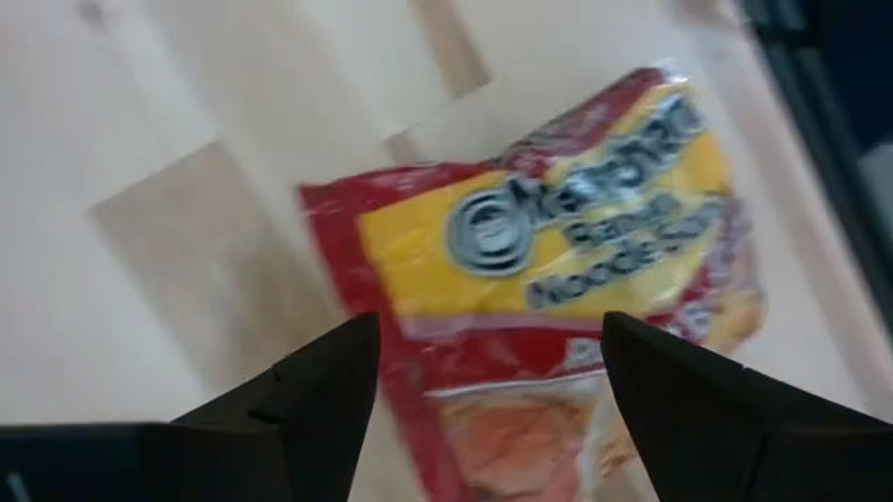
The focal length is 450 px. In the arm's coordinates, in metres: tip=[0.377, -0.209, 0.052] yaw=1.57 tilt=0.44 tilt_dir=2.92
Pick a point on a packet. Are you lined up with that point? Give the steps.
Packet: pixel (560, 301)
Spot straight below the gripper: (492, 332)
Gap right in the image ≈ 0.016 m
Gap up in the image ≈ 0.008 m
Image right, in the arm's axes = (cos(yaw), sin(yaw)) = (cos(1.57), sin(1.57)) = (0.001, 1.000)
Image up, in the arm's axes = (-sin(yaw), cos(yaw)) = (-1.000, 0.001)
Move = gap right × image right + gap up × image up = 0.016 × (0.001, 1.000) + 0.008 × (-1.000, 0.001) = (-0.008, 0.016) m
New position = tip + move = (0.377, -0.209) + (-0.008, 0.016) = (0.369, -0.193) m
Distance to move = √((-0.008)² + 0.016²) = 0.018 m
Lined up (within 0.02 m)? 0.018 < 0.02, so yes
